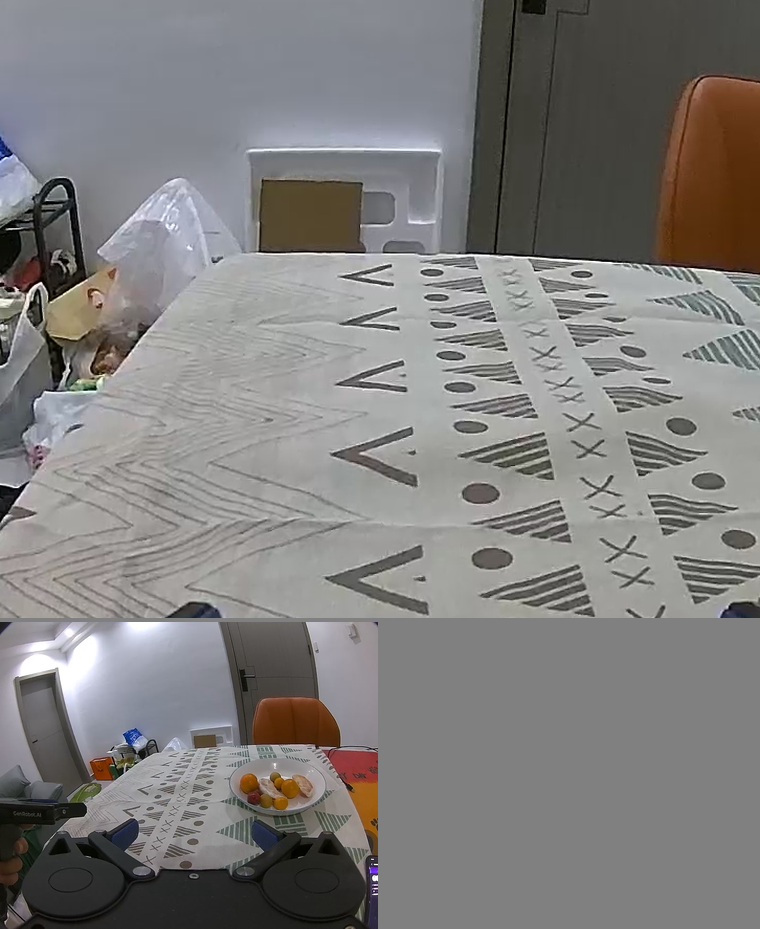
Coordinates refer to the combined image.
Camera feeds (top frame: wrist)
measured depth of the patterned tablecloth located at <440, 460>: 40 centimetres.
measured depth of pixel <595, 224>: 188 centimetres.
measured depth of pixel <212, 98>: 181 centimetres.
